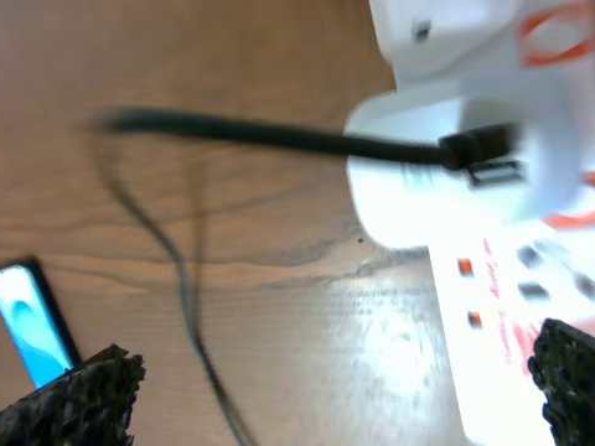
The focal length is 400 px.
From the camera, how far is the surface at (262,243), in cm? Digits only. 22.9
Estimate the distance between the camera and the surface at (580,56). [cm] Digits only. 12.2
What is the distance between the camera and the surface at (572,363), in cm? Digits only. 7.6
Can you tell how far the surface at (562,337) is from the camera, in cm? Digits only. 8.0
The surface at (324,57) and the surface at (34,309): which of them is farther from the lens? surface at (34,309)
How much distance separates the camera from the surface at (353,19), in cm? Digits only. 17.4
Tell me how far it is between the surface at (562,337) and the surface at (353,19). [cm] Digits only. 15.0
If you measured straight from the surface at (34,309) to the surface at (262,243) with a ruler, what would you get, in cm? Digits only. 23.5
